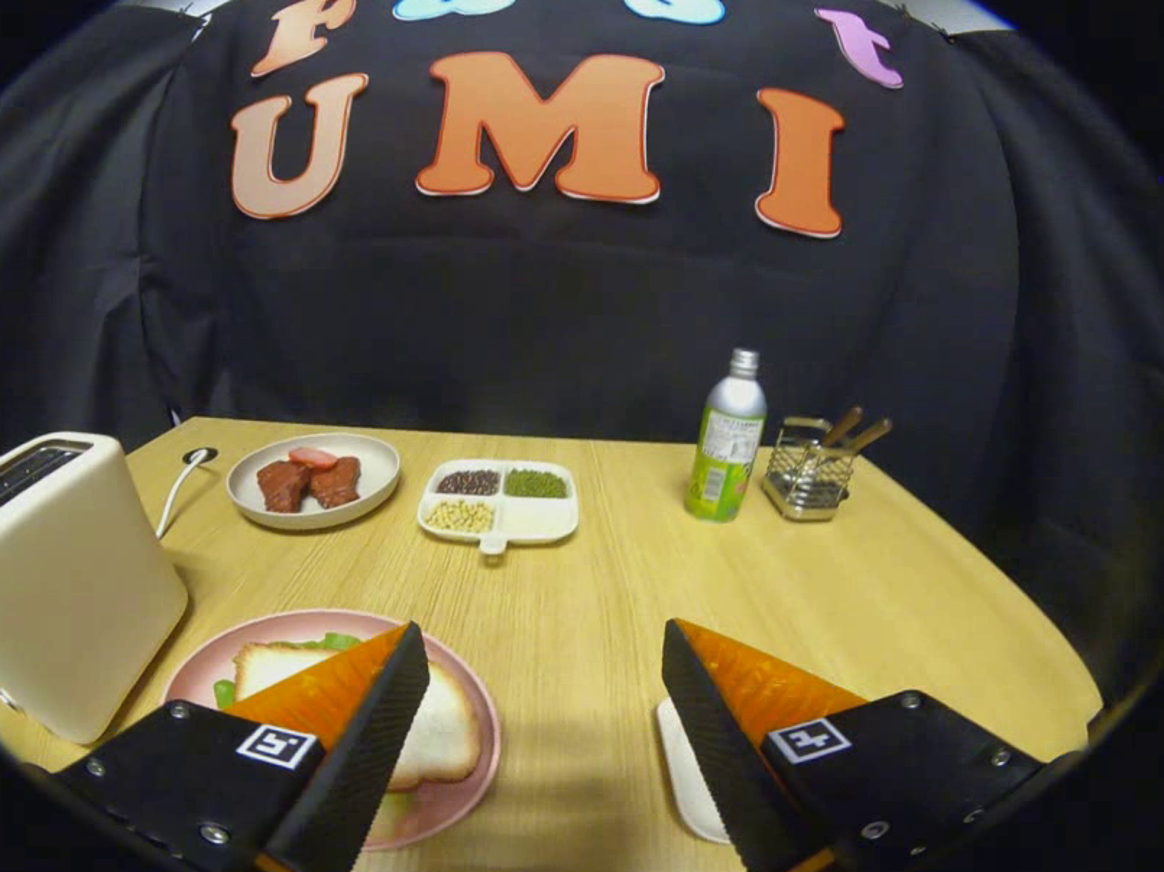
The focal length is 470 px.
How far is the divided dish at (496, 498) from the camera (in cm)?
49.3
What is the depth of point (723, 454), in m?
0.460
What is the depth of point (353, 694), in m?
0.094
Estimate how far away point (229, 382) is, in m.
0.825
